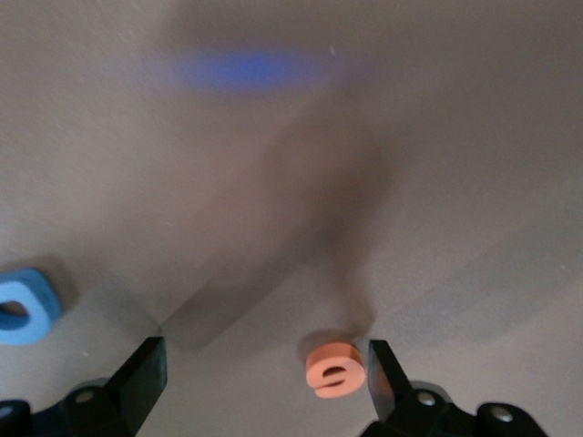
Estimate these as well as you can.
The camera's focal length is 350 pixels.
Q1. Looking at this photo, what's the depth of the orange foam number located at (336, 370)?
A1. About 15 centimetres.

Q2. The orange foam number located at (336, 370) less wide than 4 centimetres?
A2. Yep.

